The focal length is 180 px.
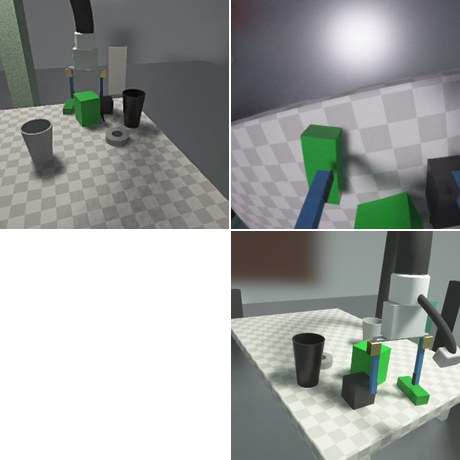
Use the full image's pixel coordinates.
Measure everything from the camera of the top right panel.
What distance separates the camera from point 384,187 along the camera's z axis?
0.602 feet

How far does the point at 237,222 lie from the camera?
1922 millimetres

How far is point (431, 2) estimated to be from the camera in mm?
831

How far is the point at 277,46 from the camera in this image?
1132mm

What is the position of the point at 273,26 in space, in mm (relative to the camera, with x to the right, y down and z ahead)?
(-519, -594, 1085)

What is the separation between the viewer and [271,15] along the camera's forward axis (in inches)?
41.64

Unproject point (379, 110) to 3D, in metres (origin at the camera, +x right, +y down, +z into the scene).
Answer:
(0.029, -0.003, 0.153)

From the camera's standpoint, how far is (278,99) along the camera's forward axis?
1.274 metres

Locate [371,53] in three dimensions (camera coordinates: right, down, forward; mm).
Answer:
(149, -363, 1026)

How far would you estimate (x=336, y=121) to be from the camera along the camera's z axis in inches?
6.51

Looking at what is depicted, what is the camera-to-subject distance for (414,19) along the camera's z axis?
0.896 m

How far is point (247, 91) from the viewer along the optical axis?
131.0 centimetres
